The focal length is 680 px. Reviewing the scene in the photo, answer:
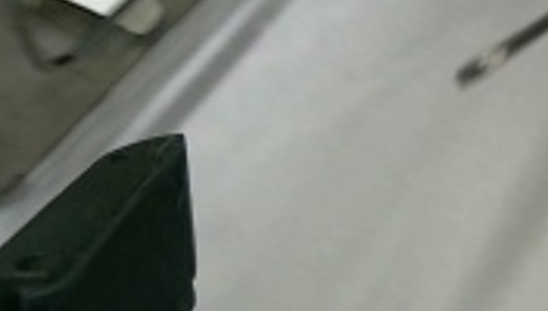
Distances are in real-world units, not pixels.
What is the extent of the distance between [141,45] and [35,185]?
0.173ft

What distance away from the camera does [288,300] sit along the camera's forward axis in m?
0.20

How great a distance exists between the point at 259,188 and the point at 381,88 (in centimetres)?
5.4

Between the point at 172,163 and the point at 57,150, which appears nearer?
the point at 172,163

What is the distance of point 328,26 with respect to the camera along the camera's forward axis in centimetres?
23.8

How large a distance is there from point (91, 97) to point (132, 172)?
133 mm

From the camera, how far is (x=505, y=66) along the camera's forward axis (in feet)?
0.76

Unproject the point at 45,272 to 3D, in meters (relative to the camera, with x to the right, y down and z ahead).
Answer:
(-0.021, 0.011, 0.069)

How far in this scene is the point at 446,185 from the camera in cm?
21.0

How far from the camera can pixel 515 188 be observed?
0.688 ft

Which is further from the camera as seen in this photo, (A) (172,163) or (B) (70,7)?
(B) (70,7)

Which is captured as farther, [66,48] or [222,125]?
[222,125]

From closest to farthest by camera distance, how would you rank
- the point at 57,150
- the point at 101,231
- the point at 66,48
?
the point at 101,231 < the point at 66,48 < the point at 57,150

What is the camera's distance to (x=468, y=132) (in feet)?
0.72

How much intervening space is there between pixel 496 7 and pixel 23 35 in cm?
16.1

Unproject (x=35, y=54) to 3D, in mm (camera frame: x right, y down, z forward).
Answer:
(-58, -26, 180)

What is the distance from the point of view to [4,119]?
0.18 meters

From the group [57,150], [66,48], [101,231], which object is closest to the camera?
[101,231]

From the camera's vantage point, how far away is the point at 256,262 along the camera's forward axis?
0.657 feet

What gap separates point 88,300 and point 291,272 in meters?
0.13

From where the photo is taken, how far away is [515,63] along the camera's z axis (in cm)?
23.1

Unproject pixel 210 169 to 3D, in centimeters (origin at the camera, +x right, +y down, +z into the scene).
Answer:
(-1.8, 0.4, 21.4)

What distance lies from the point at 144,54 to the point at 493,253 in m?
0.13
